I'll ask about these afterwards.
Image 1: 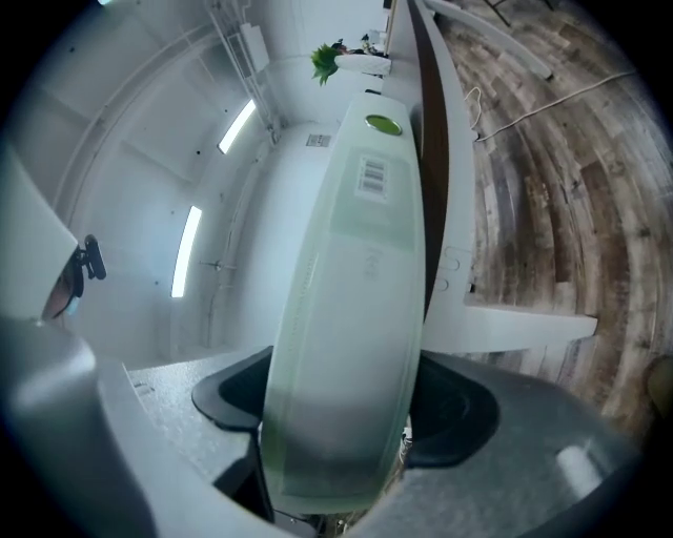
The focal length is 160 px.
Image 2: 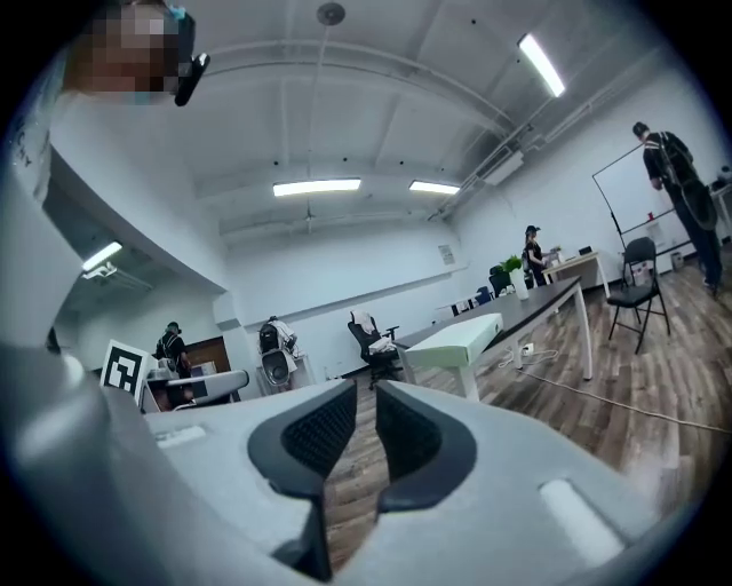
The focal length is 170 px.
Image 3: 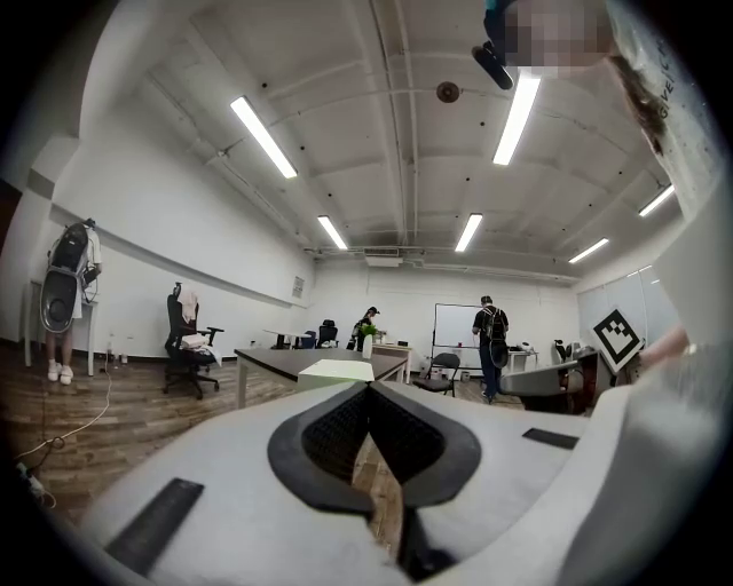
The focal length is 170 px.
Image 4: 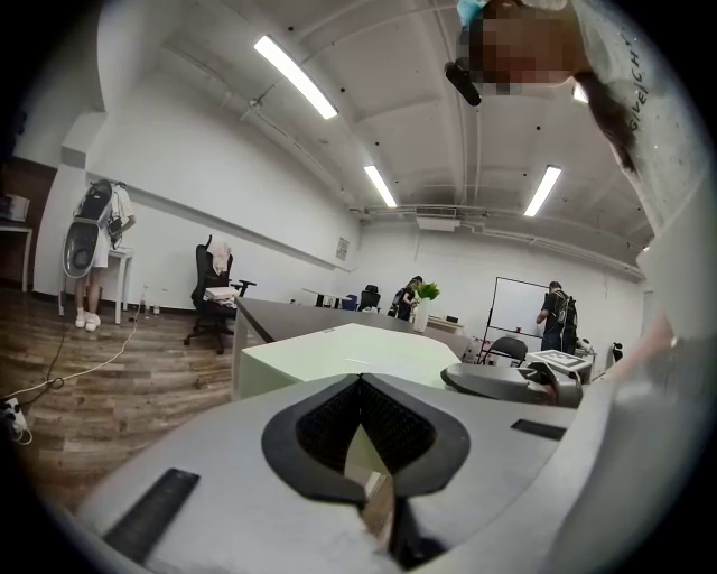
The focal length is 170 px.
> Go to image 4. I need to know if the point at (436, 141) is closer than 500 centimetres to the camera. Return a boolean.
true
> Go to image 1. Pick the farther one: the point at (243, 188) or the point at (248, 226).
the point at (248, 226)
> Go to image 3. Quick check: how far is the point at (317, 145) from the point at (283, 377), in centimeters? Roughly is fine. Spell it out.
three hundred seven centimetres
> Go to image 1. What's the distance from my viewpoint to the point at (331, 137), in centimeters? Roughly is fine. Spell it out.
three hundred thirty-six centimetres
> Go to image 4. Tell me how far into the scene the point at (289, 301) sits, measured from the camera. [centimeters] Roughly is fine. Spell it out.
three hundred fifty-eight centimetres
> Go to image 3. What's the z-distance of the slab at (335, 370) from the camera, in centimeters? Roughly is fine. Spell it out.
sixty-four centimetres
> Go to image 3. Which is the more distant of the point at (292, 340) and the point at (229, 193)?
the point at (292, 340)
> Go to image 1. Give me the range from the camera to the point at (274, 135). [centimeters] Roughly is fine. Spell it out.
three hundred twenty-one centimetres
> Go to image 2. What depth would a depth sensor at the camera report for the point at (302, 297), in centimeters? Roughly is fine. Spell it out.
three hundred thirty-two centimetres
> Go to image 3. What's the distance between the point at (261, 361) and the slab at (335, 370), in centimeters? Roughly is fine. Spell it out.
forty-six centimetres
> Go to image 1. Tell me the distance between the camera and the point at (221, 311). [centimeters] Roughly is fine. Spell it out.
two hundred ninety-five centimetres
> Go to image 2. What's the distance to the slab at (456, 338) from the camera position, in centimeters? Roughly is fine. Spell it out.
fifty-three centimetres
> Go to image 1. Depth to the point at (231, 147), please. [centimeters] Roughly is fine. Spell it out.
two hundred forty-two centimetres
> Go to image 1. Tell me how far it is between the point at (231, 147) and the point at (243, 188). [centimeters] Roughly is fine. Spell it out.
ninety-three centimetres
